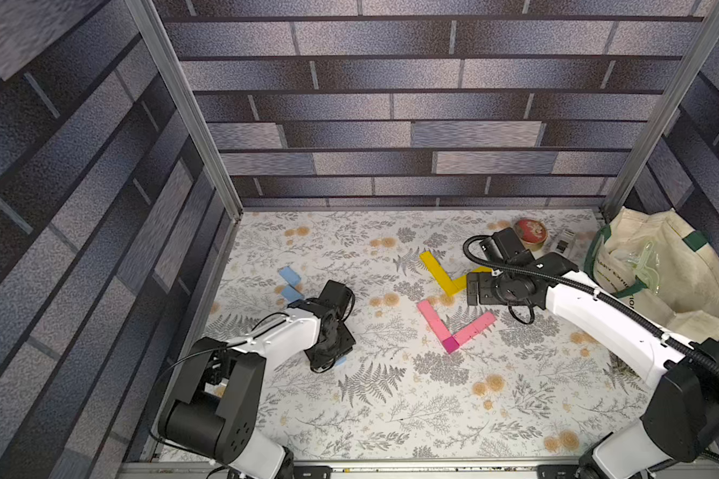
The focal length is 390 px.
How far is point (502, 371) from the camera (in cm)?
91.0
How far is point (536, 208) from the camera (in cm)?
126.3
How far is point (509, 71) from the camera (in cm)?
94.2
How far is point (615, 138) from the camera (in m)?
1.081
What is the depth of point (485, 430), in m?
0.824
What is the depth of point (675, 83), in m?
0.928
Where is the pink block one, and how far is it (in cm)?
(482, 323), 98.0 cm
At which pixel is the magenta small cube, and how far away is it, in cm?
(451, 344), 94.2 cm
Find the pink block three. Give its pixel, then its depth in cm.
(439, 326), 97.1 cm
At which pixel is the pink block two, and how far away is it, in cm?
(466, 333), 96.1 cm
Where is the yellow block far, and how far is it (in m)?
(431, 263), 1.097 m
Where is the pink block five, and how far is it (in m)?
(428, 312), 1.004 m
